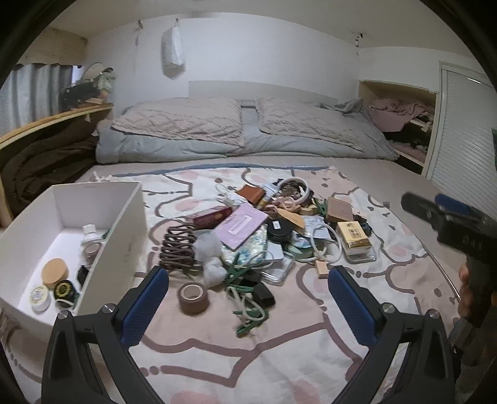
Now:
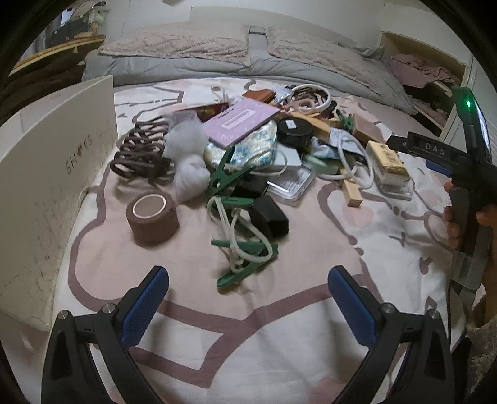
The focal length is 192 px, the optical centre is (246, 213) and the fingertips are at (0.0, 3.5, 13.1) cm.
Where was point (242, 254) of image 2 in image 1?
[248, 317]
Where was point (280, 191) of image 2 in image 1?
[270, 277]
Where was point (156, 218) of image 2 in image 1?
[198, 300]
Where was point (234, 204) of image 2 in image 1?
[242, 290]
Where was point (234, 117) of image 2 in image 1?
[237, 223]
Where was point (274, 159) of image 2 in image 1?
[265, 257]
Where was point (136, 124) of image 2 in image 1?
[168, 228]
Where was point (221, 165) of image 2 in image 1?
[232, 265]
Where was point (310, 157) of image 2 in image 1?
[291, 246]
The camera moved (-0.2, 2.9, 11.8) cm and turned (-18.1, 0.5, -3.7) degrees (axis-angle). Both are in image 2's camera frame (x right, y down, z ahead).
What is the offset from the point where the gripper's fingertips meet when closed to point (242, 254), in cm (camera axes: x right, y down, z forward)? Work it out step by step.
Match in image 1: (248, 317)
Lens distortion: too large to triangulate
Depth by eye ~ 12.4 cm
Right of the camera = (x - centre x) * depth / focal length = (242 - 246) * 12.4 / 192 = -0.3 cm
Down from the camera = (y - centre y) * depth / focal length = (254 - 213) * 12.4 / 192 = 2.6 cm
Offset = (right, down, depth) - fingertips = (-0.3, 2.6, 12.4) - (0.0, 3.5, 13.1) = (-0.3, -0.9, -0.7) cm
Would the fingertips close on that exact spot? yes
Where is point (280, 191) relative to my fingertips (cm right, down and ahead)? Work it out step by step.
Match in image 1: (270, 277)
Lens distortion: too large to triangulate
Depth by eye ~ 18.4 cm
Right of the camera = (x - centre x) * depth / focal length = (280 - 246) * 18.4 / 192 = 3.3 cm
Down from the camera = (y - centre y) * depth / focal length = (191 - 213) * 18.4 / 192 = -2.1 cm
Offset = (right, down, depth) - fingertips = (3.3, -2.1, 18.4) - (0.0, 3.5, 13.1) = (3.3, -5.6, 5.3) cm
Would the fingertips close on that exact spot? no
